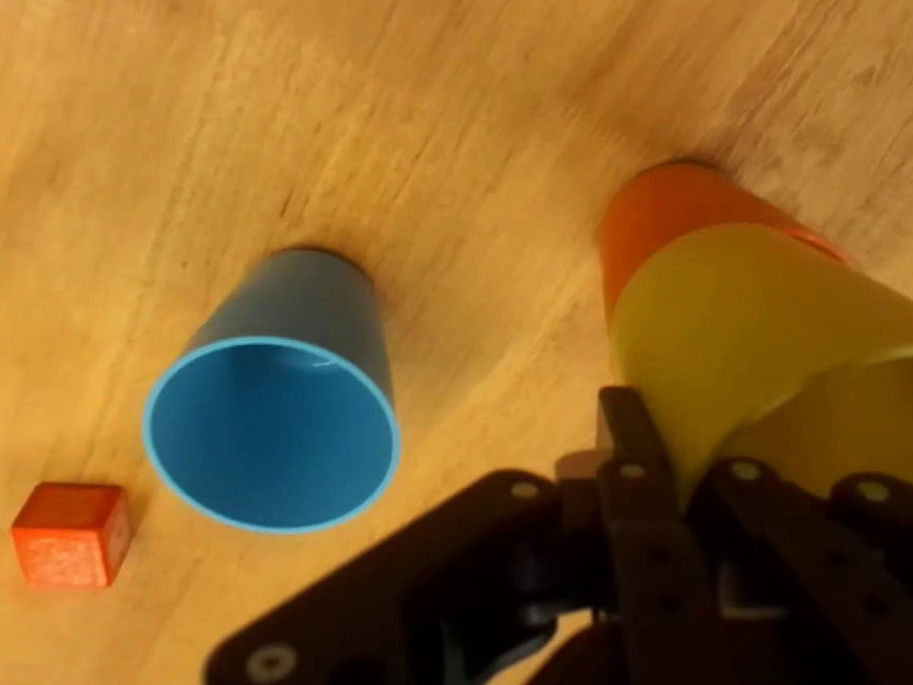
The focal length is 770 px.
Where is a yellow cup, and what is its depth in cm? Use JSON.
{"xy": [748, 293], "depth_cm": 16.0}
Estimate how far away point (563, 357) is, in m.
0.327
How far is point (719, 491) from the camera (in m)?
0.126
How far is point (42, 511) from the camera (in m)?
0.332
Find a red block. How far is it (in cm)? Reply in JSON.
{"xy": [72, 535], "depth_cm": 32.8}
